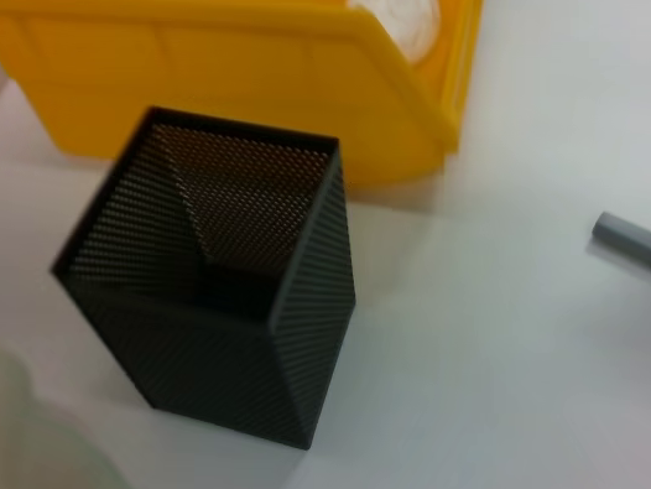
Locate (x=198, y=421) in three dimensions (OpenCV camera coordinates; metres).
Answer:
(-0.052, 0.073, 0.308)

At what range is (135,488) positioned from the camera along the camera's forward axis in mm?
295

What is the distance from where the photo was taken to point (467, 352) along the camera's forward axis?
0.315 m

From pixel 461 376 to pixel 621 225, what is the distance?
0.098 m

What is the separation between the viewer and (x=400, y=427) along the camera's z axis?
29.9cm

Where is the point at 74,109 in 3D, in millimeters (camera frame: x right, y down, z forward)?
(-120, -65, 358)

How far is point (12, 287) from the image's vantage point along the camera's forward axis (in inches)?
14.02

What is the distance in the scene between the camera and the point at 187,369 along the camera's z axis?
0.258 m

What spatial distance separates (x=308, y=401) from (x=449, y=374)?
0.065 m

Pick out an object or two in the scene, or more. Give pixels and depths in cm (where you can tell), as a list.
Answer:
- black mesh pen holder [214,274]
- paper ball [396,6]: 36.6 cm
- yellow trash can [227,50]: 30.1 cm

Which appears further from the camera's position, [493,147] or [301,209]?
[493,147]

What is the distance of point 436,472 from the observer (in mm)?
288

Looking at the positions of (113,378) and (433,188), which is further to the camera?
(433,188)

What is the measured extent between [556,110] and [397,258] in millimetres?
120

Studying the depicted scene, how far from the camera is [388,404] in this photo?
1.000 ft

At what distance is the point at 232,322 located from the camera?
0.215 m

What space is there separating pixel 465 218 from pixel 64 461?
0.202 meters

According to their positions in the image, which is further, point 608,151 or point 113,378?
point 608,151
